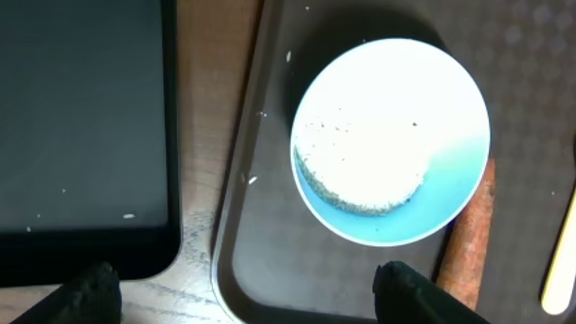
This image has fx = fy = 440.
If you stood beside the camera facing the same way as the lens, which side is the black tray at pixel (14, 34) on, left or right?
=> Left.
Using clock directions with 12 straight ahead, is the black tray at pixel (14, 34) nearer 3 o'clock or 9 o'clock for someone in front of the camera facing it?
=> 3 o'clock.
